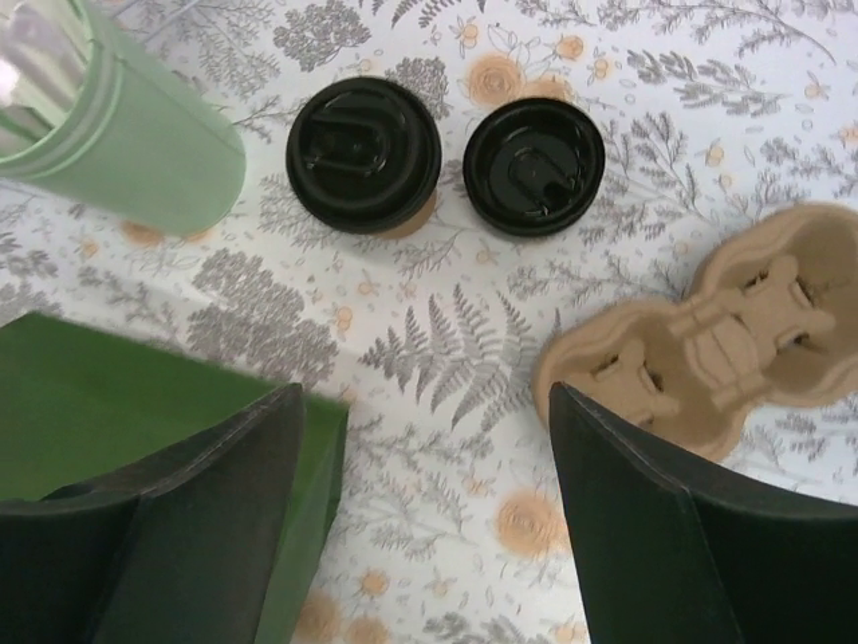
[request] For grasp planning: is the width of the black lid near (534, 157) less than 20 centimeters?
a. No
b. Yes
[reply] b
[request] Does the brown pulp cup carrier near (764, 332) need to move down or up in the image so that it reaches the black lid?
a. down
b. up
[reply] b
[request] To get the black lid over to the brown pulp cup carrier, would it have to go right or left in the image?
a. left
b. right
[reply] b
